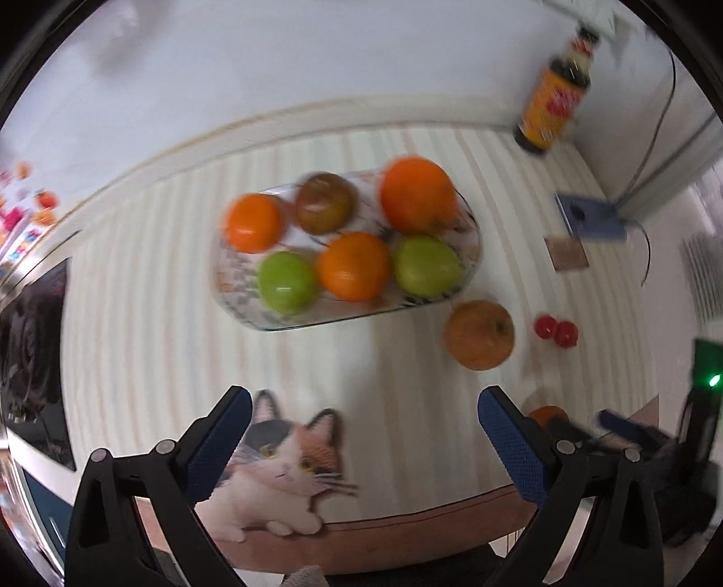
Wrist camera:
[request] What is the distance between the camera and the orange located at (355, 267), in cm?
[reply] 22 cm
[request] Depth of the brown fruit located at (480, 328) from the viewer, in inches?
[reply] 8 in
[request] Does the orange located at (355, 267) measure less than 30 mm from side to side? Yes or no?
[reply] no
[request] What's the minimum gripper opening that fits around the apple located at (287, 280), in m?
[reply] 0.05 m
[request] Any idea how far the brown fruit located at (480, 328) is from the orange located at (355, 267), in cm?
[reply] 11 cm
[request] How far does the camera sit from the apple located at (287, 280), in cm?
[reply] 22 cm
